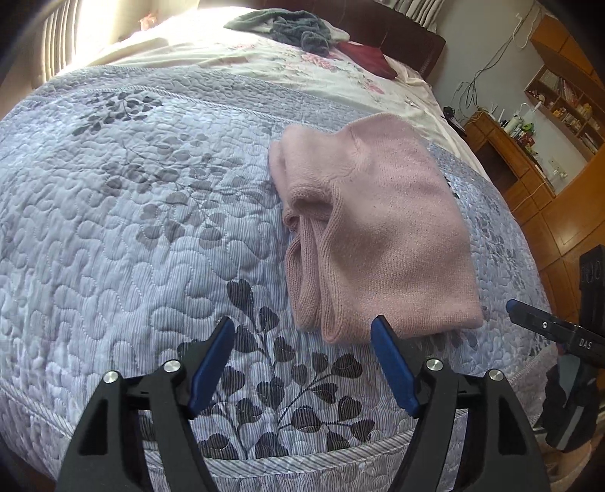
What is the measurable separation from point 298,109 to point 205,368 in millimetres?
506

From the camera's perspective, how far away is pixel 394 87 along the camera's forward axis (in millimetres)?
823

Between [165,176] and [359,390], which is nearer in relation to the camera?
[359,390]

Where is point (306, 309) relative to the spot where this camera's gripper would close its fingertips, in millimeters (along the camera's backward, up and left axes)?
(-46, -5, -3)

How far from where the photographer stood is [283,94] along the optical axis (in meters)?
0.446

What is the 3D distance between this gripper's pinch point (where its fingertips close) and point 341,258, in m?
0.064

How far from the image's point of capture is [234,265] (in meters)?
0.190

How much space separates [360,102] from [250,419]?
71.1 cm

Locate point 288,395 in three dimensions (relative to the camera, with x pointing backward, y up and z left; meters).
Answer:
(-0.156, -0.106, 0.010)

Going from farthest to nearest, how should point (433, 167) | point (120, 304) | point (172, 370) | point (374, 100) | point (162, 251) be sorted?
point (374, 100)
point (433, 167)
point (162, 251)
point (120, 304)
point (172, 370)

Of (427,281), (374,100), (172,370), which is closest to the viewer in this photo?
(172,370)

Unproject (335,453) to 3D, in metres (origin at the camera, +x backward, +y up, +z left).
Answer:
(-0.138, -0.159, -0.027)

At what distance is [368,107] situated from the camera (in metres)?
0.539

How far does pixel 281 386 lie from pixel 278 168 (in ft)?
0.782

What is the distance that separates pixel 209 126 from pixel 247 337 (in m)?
0.304

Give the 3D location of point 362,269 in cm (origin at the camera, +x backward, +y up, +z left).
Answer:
(-18.5, -1.0, -4.9)

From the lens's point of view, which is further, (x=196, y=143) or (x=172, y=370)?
(x=196, y=143)

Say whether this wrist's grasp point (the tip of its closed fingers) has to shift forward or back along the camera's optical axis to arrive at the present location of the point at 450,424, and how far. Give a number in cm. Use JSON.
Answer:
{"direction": "back", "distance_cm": 8.6}

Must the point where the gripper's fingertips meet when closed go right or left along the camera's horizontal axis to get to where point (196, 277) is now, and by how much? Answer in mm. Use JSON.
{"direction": "left", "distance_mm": 81}

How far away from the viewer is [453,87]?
134.4 cm

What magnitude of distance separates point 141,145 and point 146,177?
6.4 cm

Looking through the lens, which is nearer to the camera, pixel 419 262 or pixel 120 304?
pixel 120 304

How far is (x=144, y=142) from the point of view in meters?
0.222

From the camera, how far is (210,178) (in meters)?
0.238

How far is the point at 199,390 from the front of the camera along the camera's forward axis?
6.6 cm

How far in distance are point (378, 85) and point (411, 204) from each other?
2.845ft

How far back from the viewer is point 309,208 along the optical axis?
0.625 ft
